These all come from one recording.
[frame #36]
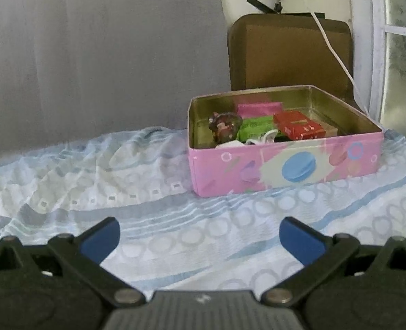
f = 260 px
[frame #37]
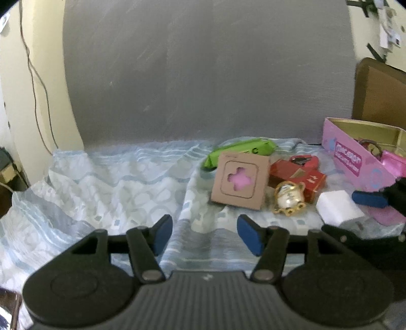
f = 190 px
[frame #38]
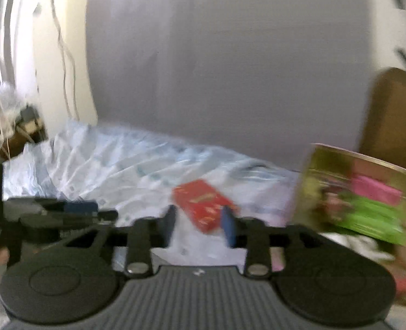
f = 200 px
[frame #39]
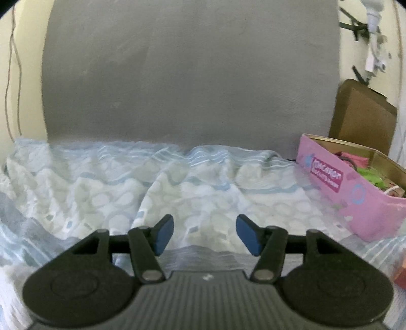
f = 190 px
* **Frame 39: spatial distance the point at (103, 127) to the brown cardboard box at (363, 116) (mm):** 715
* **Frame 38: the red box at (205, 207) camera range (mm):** 278
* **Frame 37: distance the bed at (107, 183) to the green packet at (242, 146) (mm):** 240
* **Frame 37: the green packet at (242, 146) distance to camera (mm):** 309
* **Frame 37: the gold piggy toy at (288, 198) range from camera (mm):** 216
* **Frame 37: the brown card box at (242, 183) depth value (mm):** 234
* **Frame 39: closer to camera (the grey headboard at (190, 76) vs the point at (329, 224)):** point at (329, 224)
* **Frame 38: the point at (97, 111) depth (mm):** 674
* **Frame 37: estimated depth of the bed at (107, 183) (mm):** 295
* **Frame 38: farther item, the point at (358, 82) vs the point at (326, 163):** point at (326, 163)
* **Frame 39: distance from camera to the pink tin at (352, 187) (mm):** 221
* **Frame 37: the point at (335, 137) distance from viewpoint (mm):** 333
